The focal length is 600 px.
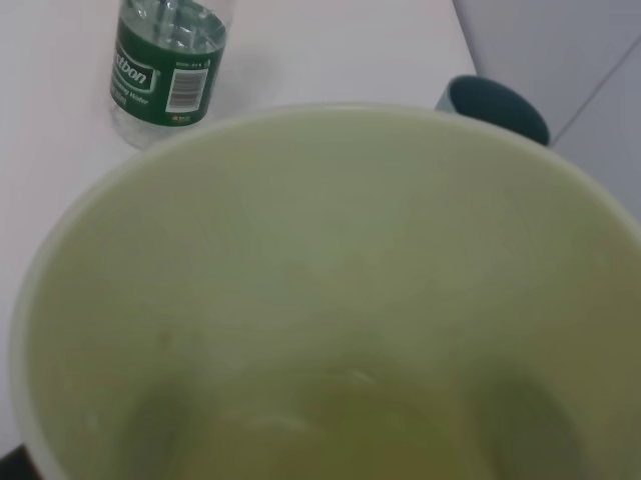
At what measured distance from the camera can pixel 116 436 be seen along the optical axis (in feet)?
0.362

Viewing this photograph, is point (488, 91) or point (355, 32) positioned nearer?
point (488, 91)

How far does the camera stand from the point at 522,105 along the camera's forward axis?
38.3 centimetres

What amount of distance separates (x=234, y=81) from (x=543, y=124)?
23.9 centimetres

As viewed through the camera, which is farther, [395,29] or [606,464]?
[395,29]

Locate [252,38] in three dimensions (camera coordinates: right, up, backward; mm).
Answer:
(-57, 180, -531)

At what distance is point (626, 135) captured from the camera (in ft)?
1.456

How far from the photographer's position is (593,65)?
48.9 centimetres

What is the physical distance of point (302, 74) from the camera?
0.526m

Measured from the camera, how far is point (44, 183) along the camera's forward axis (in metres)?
0.343

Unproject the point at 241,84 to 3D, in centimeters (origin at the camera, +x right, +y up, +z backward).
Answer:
(-6.1, 12.8, -48.5)

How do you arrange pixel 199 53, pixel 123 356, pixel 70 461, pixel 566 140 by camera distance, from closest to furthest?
pixel 70 461 → pixel 123 356 → pixel 199 53 → pixel 566 140

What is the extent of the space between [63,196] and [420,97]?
0.355 m

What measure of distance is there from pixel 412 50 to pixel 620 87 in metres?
0.231

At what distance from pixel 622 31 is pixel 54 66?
1.371ft

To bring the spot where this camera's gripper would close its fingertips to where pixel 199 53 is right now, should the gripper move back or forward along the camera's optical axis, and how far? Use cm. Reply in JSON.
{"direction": "forward", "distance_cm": 22.6}

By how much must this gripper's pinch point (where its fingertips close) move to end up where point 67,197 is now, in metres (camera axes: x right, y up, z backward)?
(-0.146, 0.057, -0.224)

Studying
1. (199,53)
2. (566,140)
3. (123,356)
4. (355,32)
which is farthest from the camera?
(355,32)

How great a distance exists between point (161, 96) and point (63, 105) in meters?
0.075

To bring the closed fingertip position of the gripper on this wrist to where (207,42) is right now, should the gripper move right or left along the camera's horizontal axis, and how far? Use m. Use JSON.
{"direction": "left", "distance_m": 0.068}

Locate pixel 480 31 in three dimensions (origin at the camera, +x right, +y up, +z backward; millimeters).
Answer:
(174, 228, -654)

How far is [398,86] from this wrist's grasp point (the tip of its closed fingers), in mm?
494

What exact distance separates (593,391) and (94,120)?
35.9 centimetres

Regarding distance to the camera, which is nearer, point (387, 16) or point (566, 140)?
point (566, 140)

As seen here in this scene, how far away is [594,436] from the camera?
0.103 metres

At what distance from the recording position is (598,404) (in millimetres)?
102

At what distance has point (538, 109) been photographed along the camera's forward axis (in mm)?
543
